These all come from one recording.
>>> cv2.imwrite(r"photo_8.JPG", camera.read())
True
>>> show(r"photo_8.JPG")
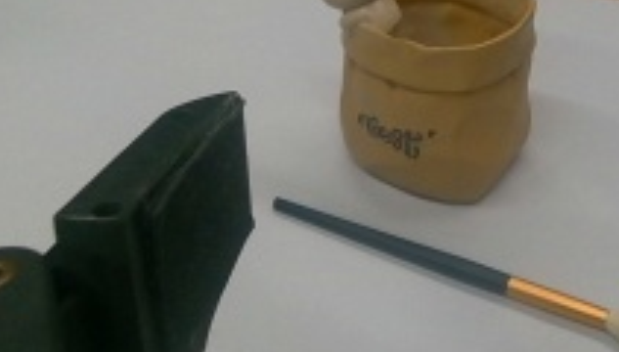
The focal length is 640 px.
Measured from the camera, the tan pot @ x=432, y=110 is 23.5 cm away.
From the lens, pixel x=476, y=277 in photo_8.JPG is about 22.9 cm away.
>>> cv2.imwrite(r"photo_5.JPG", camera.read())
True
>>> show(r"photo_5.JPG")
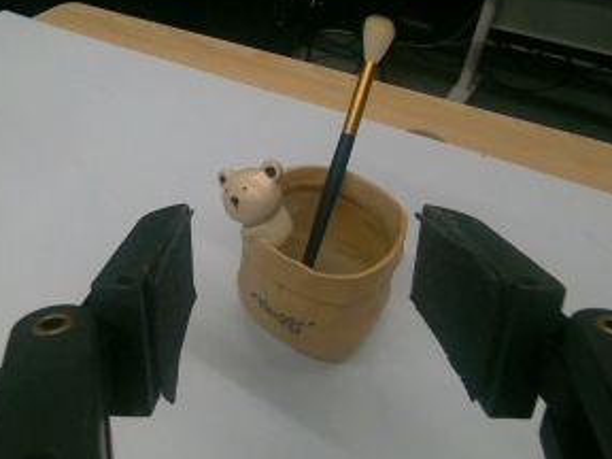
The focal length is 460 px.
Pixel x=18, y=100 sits 41.1 cm from the camera.
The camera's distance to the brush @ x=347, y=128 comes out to 22.6 cm.
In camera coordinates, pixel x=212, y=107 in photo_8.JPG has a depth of 10.0 cm.
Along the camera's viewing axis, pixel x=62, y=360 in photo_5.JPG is 6.0 cm out.
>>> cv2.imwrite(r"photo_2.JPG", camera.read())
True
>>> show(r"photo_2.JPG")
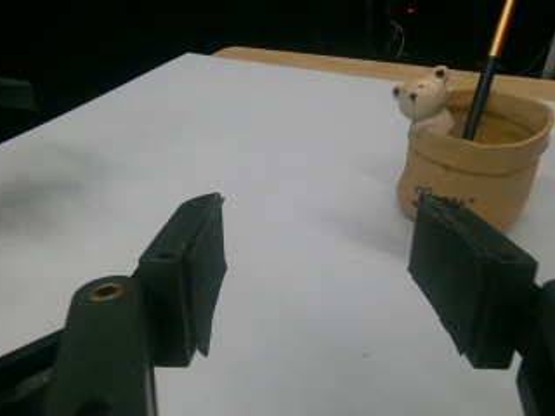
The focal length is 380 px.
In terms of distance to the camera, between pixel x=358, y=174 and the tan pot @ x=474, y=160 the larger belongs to pixel x=358, y=174.
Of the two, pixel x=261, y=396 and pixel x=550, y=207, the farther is pixel x=550, y=207.
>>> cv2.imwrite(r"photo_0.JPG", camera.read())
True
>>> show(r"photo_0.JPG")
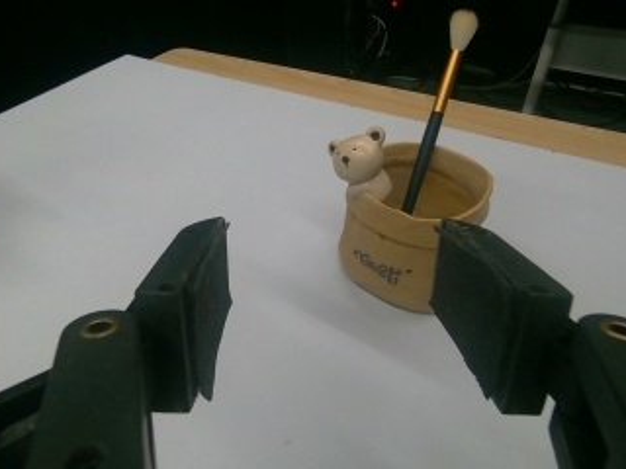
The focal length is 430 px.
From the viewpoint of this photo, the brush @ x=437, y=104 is 24.6 cm away.
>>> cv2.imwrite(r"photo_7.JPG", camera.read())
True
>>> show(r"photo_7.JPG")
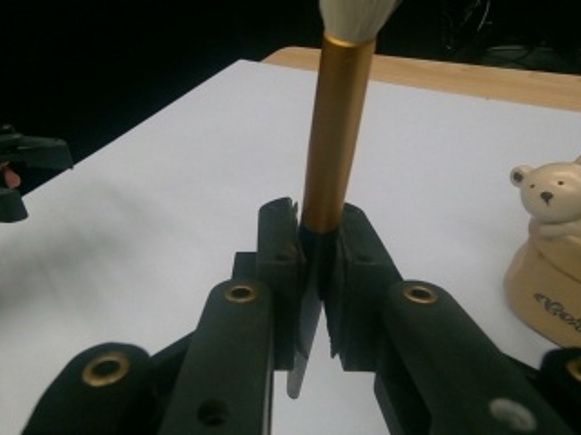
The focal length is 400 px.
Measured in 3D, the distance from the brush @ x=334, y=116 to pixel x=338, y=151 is 0.7 cm.
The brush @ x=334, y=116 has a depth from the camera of 7.3 cm.
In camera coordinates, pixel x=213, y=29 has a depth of 105.8 cm.
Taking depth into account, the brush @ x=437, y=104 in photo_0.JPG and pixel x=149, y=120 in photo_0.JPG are 34.7 cm apart.
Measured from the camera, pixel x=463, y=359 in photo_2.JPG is 18.8 cm away.
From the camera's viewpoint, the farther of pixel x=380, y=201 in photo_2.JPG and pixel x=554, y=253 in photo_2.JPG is pixel x=380, y=201 in photo_2.JPG.
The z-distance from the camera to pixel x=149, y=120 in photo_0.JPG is 47.3 cm.
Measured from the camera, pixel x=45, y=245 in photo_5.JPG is 29.8 cm away.
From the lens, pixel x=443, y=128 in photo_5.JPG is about 43.3 cm away.
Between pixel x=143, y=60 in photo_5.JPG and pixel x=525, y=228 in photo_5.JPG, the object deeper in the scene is pixel x=143, y=60 in photo_5.JPG.
